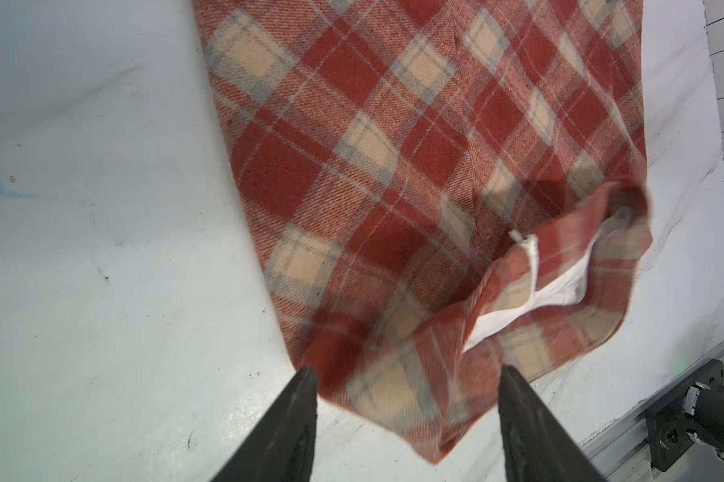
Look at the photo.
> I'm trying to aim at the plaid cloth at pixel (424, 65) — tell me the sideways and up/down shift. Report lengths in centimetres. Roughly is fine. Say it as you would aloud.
Right by two centimetres, up by six centimetres
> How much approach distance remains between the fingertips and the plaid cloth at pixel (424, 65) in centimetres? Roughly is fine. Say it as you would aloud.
Twenty-two centimetres
